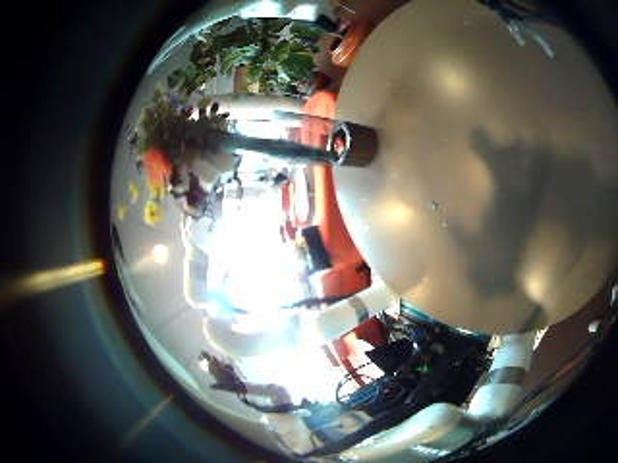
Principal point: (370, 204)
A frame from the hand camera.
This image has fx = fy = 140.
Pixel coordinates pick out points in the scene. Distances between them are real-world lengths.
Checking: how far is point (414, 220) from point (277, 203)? Approximately 5.38 metres.
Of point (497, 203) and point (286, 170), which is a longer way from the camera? Point (286, 170) is further away.
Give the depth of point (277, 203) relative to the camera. The depth is 4.50 metres.
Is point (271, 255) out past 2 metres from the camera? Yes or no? yes
